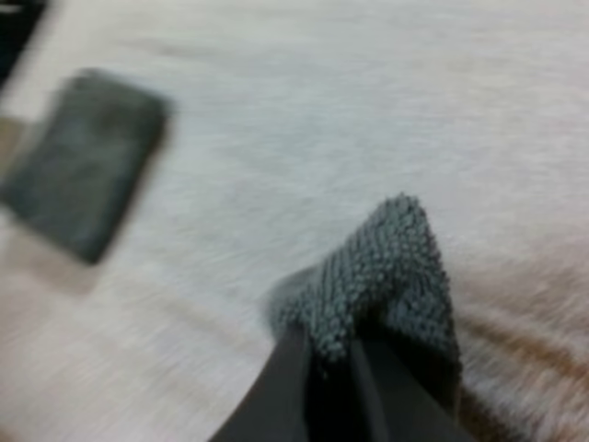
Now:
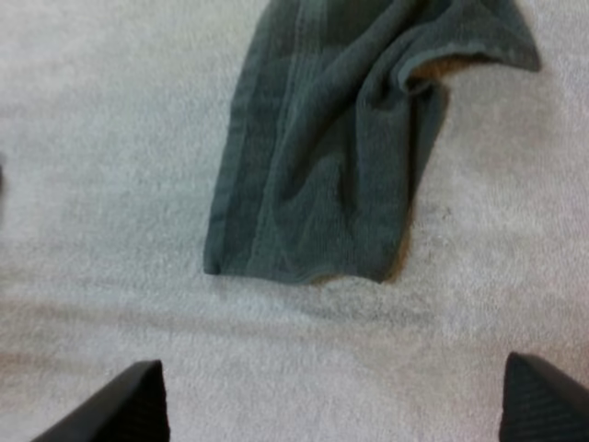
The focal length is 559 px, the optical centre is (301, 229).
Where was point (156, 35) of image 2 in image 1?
[387, 16]
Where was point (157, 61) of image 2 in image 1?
[380, 50]
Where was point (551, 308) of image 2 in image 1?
out of view
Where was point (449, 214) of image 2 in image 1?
out of view
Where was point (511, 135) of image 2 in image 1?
out of view
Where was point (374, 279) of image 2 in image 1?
out of view
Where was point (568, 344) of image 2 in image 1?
out of view
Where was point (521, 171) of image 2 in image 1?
out of view
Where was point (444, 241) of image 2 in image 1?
out of view
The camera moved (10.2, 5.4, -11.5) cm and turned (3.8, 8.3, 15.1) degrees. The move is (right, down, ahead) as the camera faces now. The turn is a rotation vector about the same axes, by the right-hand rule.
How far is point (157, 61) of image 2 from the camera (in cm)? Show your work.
Same point in image 1: (380, 50)
Lens distortion: small
Without the rotation = (380, 50) rotated by (-3.8, -8.3, -15.1) degrees = (255, 87)
Parallax in x = 255 − 157 = 98 px
Pixels from centre = 255 − 301 = -46 px
Depth = (focal length × move right − pixels from centre × move ahead) / parallax = (559 × 10.2 − (-46) × (-11.5)) / 98 = (5701.8 − 529) / 98 = 5172.8 / 98 = 52.8 cm
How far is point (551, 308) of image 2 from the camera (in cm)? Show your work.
Same point in image 1: out of view, so can't triangulate
Estimated depth ≈ 36.5 cm
